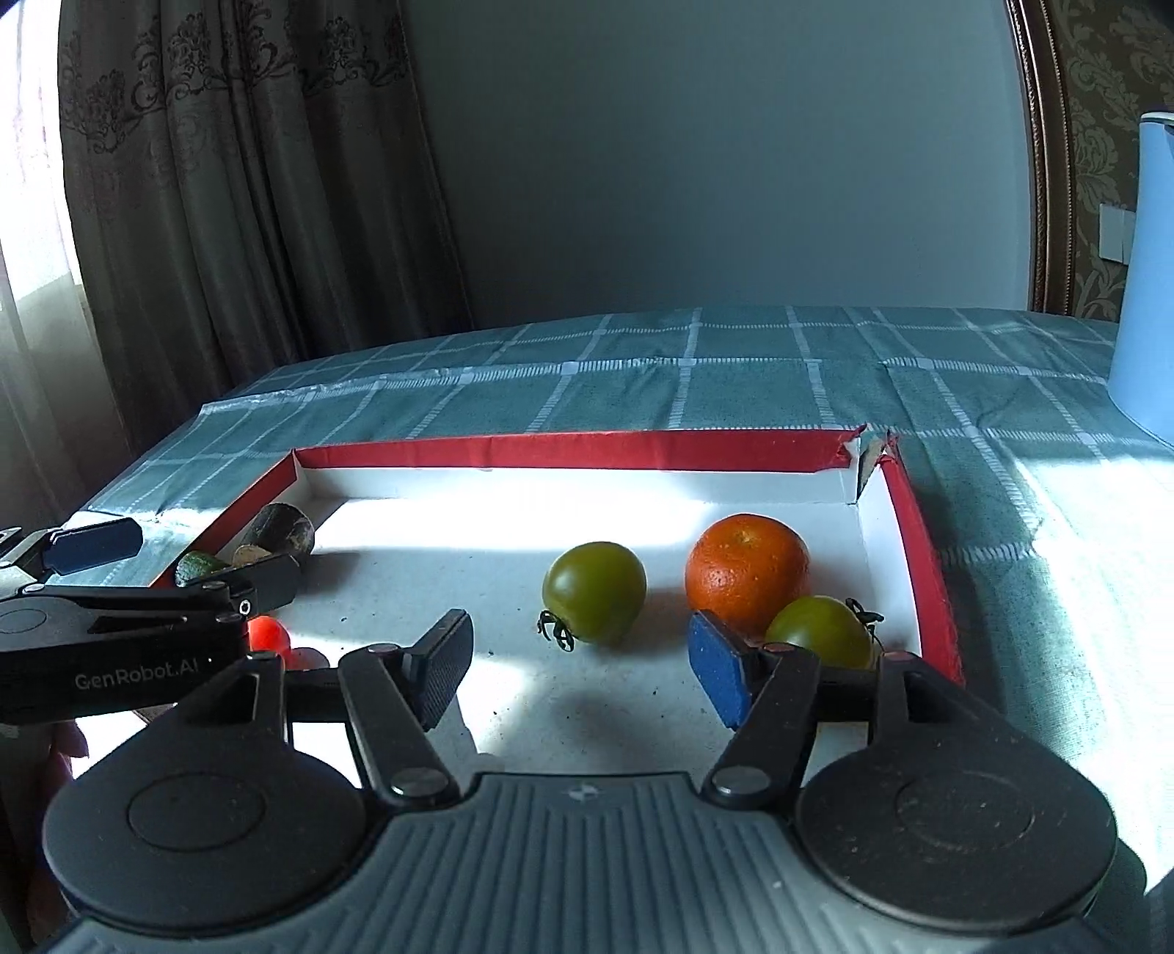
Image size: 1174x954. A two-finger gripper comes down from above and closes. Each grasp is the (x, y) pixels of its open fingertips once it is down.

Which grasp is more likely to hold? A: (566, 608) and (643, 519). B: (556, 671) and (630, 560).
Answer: B

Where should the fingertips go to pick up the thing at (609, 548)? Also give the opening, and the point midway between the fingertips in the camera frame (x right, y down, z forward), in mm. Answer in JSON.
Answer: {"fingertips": [[514, 628], [679, 594]], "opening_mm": 61, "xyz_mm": [6, 44, 193]}

